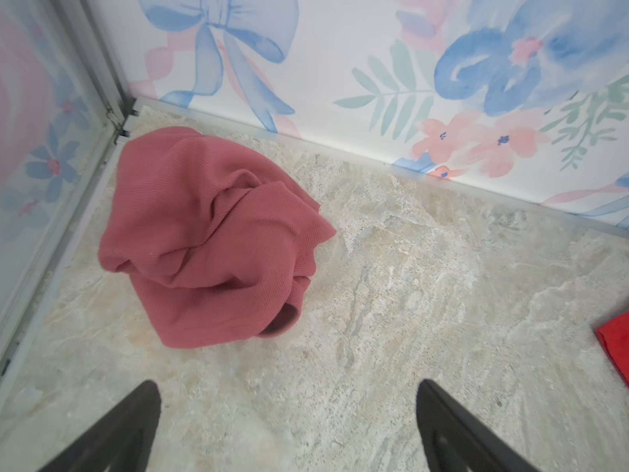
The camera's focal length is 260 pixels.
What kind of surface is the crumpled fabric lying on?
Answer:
It lies on a beige, stone-patterned surface with a marbled look.
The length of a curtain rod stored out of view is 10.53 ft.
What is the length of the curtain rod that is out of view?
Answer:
10.53 ft
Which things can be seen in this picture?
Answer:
A crumpled piece of fabric, panels with painted flowers and a bow, part of a bright red item at the right edge, and two dark gripper fingers are in view.
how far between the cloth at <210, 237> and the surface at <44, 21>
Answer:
230 millimetres
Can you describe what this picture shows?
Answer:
Seen from above, a crumpled dusty-red cloth lies near the corner of a marbled surface bordered by floral panels, with two dark gripper fingers at the bottom and a bit of bright red at the right edge.
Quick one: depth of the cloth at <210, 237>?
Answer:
188 millimetres
